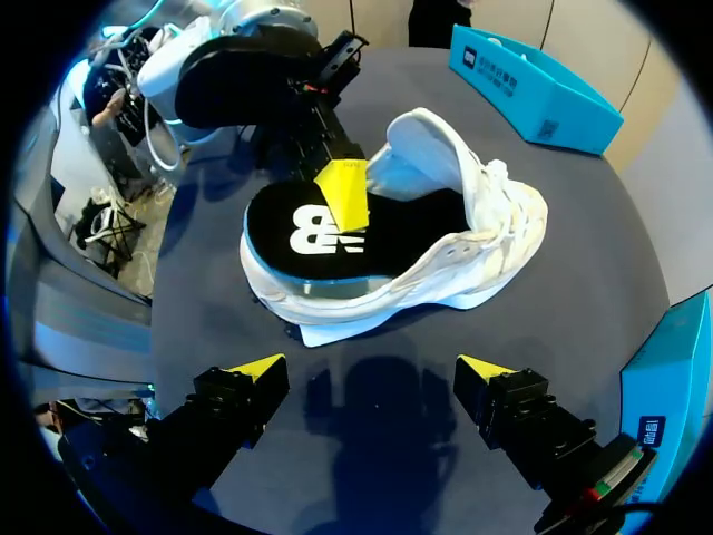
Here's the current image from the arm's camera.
**What's the distance from my viewpoint to the shoe at 479,251 (centimetres)?**
13.1 centimeters.

**How far back from the lens is the insole at 318,239 (centimetres)?**
11.5 centimeters.

**How long would a straight line from point 226,174 to point 547,315 be (centimetres)?**
48.6 centimeters.

